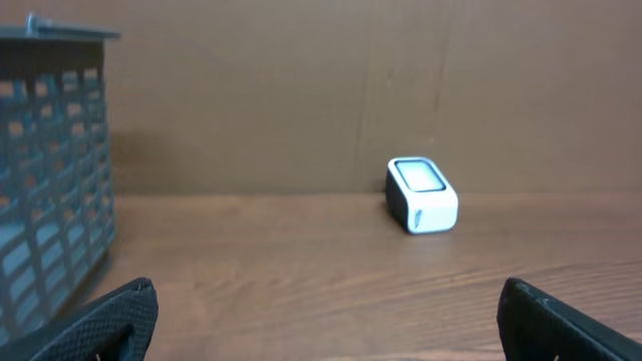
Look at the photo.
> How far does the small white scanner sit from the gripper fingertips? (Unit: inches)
about 17.4 in
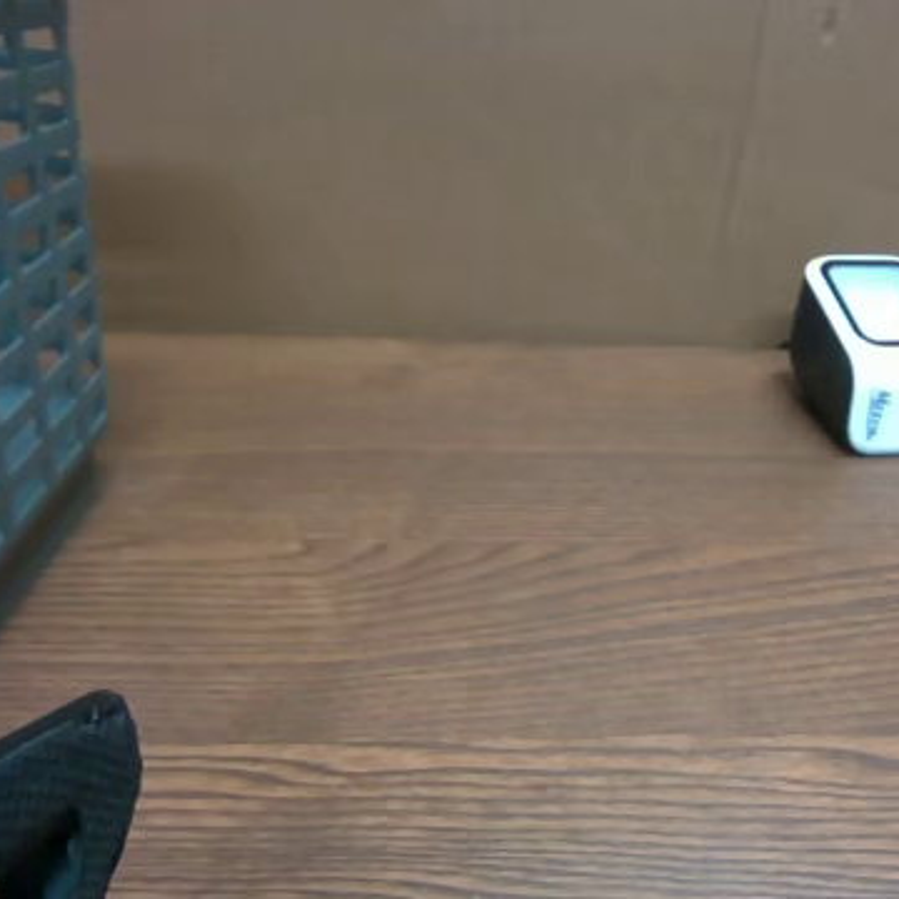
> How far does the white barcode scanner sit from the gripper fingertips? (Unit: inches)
about 17.2 in
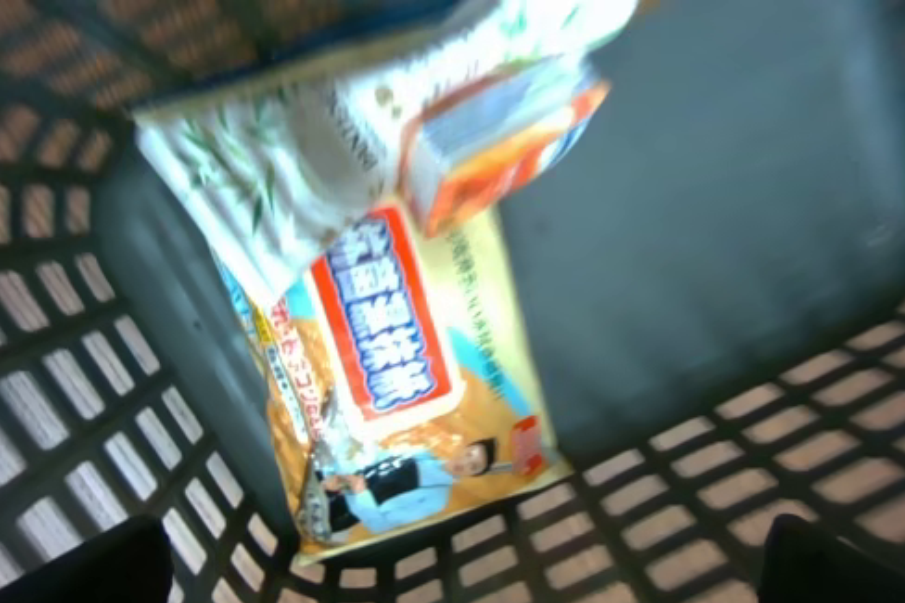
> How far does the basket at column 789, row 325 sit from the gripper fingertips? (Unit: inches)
about 10.9 in
